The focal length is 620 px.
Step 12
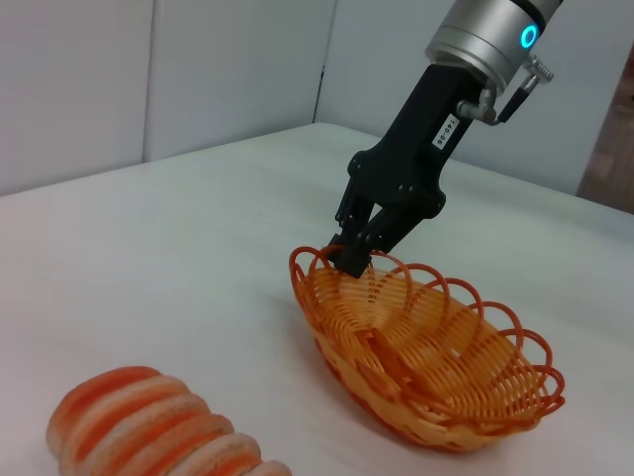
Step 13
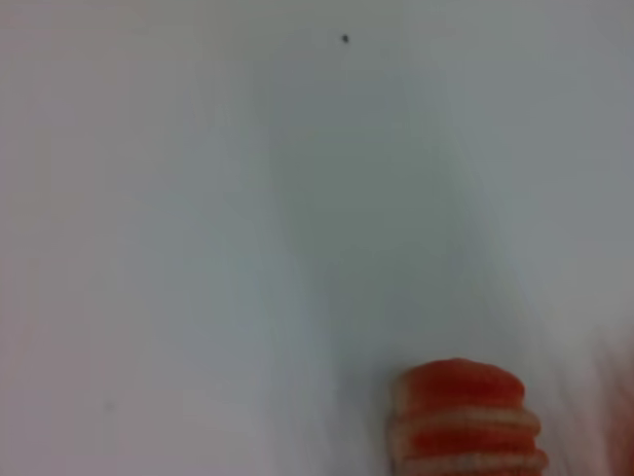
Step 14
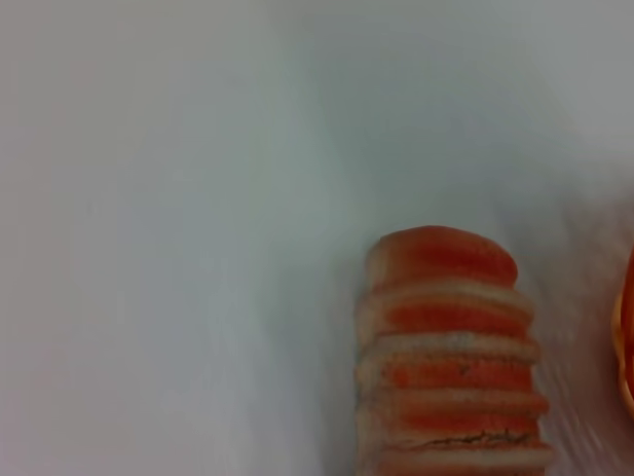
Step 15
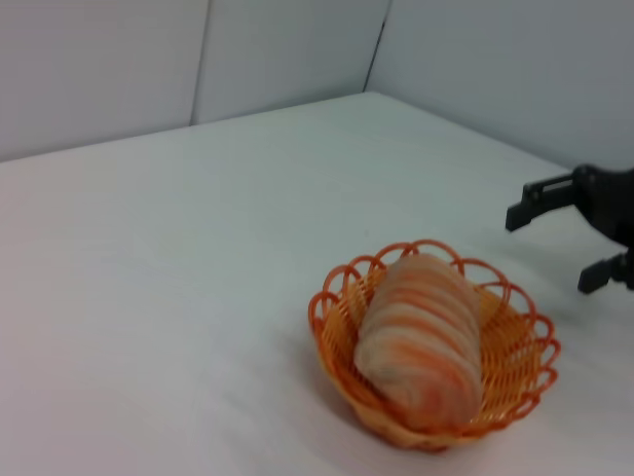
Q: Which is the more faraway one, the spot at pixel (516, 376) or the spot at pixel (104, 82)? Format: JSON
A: {"estimate": "spot at pixel (104, 82)"}
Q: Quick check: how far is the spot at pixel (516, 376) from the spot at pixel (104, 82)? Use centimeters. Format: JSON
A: {"estimate_cm": 36.8}
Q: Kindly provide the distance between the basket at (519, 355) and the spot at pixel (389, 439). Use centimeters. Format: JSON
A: {"estimate_cm": 10.1}
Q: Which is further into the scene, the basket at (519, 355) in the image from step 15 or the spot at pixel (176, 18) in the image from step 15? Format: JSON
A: {"estimate": "spot at pixel (176, 18) in the image from step 15"}
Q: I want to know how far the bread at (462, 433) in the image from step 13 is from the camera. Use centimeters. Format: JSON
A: {"estimate_cm": 22.8}
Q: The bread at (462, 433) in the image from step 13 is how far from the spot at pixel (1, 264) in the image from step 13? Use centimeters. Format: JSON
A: {"estimate_cm": 18.4}
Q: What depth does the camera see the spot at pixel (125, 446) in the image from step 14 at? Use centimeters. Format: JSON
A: {"estimate_cm": 19.5}
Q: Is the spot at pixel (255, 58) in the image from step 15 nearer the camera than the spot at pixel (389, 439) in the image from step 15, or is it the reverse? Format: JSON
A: {"estimate": "spot at pixel (389, 439) in the image from step 15"}
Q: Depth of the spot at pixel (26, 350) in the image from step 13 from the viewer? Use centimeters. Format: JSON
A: {"estimate_cm": 23.1}
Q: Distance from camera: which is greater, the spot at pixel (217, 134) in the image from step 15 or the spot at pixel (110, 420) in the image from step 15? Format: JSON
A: {"estimate": "spot at pixel (217, 134) in the image from step 15"}
